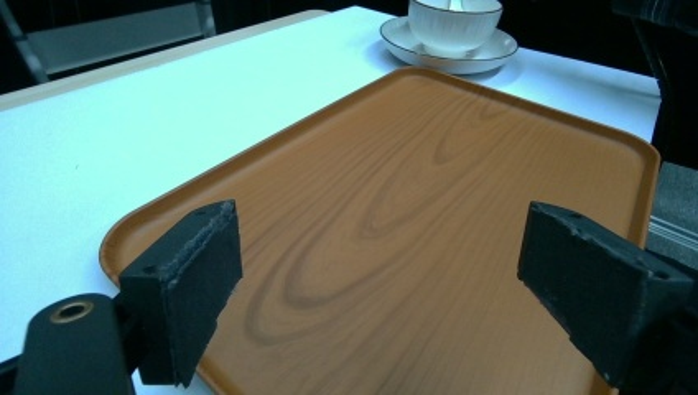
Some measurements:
Along the camera's viewing axis, the wood-grain orange tray at (427, 165) is 293 millimetres out.
The distance from the camera to the spot at pixel (672, 361) is 63 millimetres.
Straight-line distance, the white plate at (494, 55) to the wood-grain orange tray at (427, 165): 248 millimetres.
In camera coordinates, the spot at pixel (438, 112) has a depth of 360 millimetres.
Between the white bowl at (451, 28) and the spot at pixel (591, 167), the distance is 221 millimetres.
The z-distance from the camera to the white plate at (494, 55) is 447 millimetres.
The spot at pixel (221, 254) lies at roughly 84 millimetres from the camera.
